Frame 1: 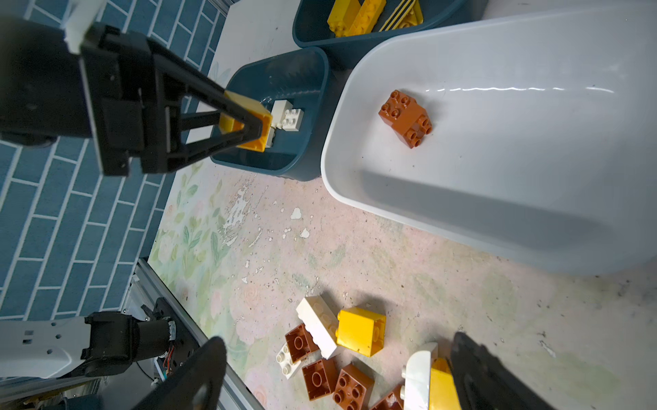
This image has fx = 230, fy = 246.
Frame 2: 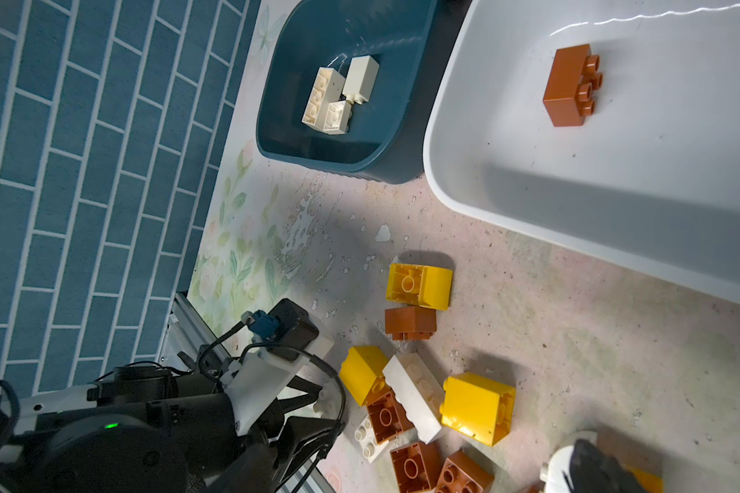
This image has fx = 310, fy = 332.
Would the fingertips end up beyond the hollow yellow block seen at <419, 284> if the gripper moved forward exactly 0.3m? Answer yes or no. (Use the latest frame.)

yes

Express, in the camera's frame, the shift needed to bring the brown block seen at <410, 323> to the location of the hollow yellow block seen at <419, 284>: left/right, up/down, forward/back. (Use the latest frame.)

0.007m right, 0.028m up, 0.006m forward

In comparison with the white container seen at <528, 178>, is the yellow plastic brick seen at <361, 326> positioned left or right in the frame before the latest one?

left

